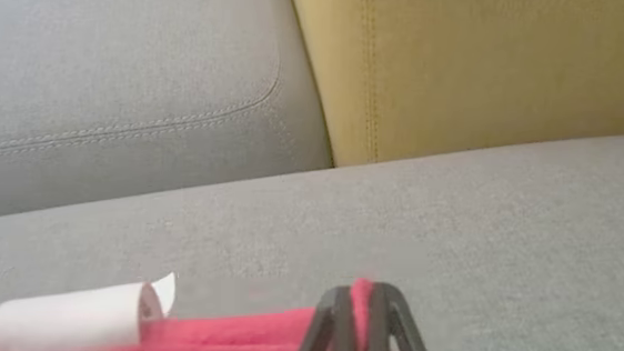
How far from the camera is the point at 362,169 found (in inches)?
13.25

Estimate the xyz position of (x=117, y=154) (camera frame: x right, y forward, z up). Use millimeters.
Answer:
(-154, 456, 15)

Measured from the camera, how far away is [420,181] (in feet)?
1.01

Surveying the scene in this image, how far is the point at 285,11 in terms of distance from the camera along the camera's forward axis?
648mm

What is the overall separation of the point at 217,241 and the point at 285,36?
361 millimetres

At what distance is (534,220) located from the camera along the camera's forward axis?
26.3cm

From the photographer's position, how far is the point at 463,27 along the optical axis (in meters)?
0.37

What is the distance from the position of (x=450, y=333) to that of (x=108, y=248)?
0.17 m

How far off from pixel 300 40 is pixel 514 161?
33.2 centimetres

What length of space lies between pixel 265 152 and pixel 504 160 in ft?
0.72

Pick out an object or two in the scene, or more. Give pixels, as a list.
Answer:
- label (71, 318)

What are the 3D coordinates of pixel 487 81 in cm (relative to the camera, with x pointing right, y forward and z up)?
(12.5, 39.5, 6.6)

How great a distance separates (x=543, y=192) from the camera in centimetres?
28.5

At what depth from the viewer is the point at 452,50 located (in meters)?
0.38

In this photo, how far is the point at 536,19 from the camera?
14.64 inches

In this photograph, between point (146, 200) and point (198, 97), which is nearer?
point (146, 200)

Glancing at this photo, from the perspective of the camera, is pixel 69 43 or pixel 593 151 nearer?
pixel 593 151

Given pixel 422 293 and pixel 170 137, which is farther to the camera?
pixel 170 137
